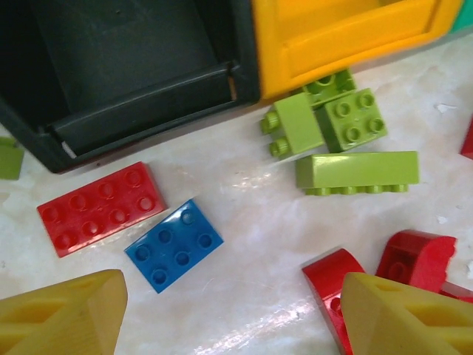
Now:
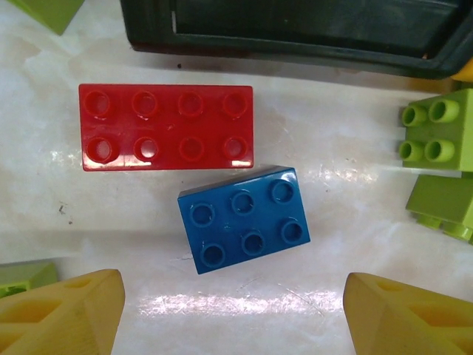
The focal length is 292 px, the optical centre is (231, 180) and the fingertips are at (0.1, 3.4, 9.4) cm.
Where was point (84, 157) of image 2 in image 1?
[56, 249]
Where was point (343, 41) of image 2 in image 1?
[177, 113]
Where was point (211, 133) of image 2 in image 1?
[127, 201]
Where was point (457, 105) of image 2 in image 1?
[275, 113]
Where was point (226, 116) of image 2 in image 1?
[132, 187]
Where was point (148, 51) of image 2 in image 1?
[68, 171]
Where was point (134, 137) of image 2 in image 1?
[81, 224]
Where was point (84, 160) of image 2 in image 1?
[57, 251]
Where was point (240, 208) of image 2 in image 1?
[164, 240]
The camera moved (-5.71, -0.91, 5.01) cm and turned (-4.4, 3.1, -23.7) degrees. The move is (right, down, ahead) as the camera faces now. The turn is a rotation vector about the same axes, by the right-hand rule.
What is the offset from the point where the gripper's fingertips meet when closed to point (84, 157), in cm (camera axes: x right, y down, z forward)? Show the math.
Match in image 1: (56, 249)
Lens distortion: small
Corrected for the turn = (56, 249) rotated by (4.4, -3.1, 23.7) degrees = (26, 147)
Parallax in x = 26 - 84 = -58 px
Pixels from centre = 26 - 231 = -205 px
Depth = (focal length * move right - pixels from centre * move ahead) / parallax = (292 * (-5.71) - (-205) * 5.01) / (-58) = (-1667.32 - (-1027.05)) / (-58) = -640.27 / (-58) = 11.0 cm
Right of the camera = (x - centre x) * depth / focal length = (84 - 231) * 11.0 / 292 = -5.5 cm
Down from the camera = (y - centre y) * depth / focal length = (157 - 180) * 11.0 / 292 = -0.9 cm
From the fingertips = (right, down, depth) - fingertips = (-5.5, -0.9, 11.0) - (0.1, 3.4, 9.4) = (-5.6, -4.3, 1.6) cm
Would closing now pinch that exact spot? no
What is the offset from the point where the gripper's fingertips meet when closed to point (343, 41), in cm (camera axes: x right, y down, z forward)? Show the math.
Match in image 1: (177, 113)
Lens distortion: small
Corrected for the turn = (177, 113) rotated by (4.4, -3.1, 23.7) degrees = (197, 69)
Parallax in x = 197 - 343 = -146 px
Pixels from centre = 197 - 231 = -34 px
Depth = (focal length * move right - pixels from centre * move ahead) / parallax = (292 * (-5.71) - (-34) * 5.01) / (-146) = (-1667.32 - (-170.34)) / (-146) = -1496.98 / (-146) = 10.3 cm
Right of the camera = (x - centre x) * depth / focal length = (343 - 231) * 10.3 / 292 = 4.0 cm
Down from the camera = (y - centre y) * depth / focal length = (41 - 180) * 10.3 / 292 = -4.9 cm
From the fingertips = (right, down, depth) - fingertips = (4.0, -4.9, 10.3) - (0.1, 3.4, 9.4) = (3.9, -8.3, 0.9) cm
Would closing now pinch that exact spot? no
